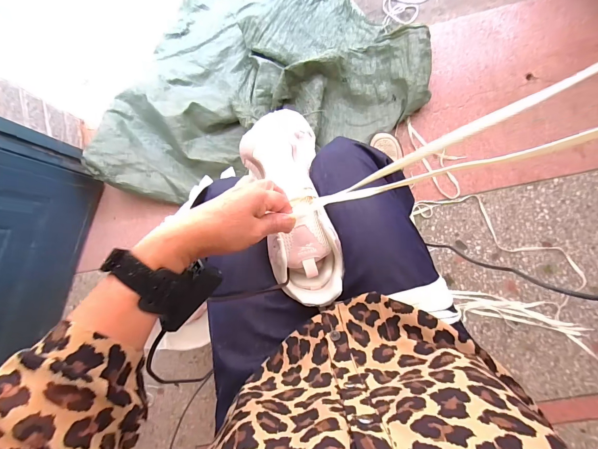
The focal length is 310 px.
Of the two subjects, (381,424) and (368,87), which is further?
(368,87)

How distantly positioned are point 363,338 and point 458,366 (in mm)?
106

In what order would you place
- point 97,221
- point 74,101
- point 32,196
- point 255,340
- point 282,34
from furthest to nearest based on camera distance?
point 74,101 > point 97,221 > point 282,34 > point 32,196 > point 255,340

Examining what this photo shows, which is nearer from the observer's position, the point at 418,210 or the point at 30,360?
the point at 30,360

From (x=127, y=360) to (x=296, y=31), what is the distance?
3.095 ft

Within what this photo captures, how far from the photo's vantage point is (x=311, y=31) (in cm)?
91.3

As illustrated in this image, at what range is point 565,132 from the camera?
0.834 metres

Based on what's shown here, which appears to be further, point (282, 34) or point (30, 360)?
point (282, 34)

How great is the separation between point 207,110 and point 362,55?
1.526ft

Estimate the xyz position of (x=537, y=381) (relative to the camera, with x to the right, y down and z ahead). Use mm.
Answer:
(607, 400, 799)

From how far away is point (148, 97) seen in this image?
0.909m

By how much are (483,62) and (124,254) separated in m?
1.035

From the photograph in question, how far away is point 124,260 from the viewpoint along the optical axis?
0.792ft

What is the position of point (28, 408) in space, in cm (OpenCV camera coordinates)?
(-16.7, 11.3, 19.4)

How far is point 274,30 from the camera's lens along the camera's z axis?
89.1 cm

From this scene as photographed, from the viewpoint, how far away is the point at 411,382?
0.852 feet

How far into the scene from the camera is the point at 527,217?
833 mm

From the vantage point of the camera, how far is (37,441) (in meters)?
0.191

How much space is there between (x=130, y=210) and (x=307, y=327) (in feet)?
2.768

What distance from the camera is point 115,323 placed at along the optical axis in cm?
22.9

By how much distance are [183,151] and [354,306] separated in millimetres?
737

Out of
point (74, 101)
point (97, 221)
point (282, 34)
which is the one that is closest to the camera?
point (282, 34)

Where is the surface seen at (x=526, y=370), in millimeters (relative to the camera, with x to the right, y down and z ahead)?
(583, 375, 807)
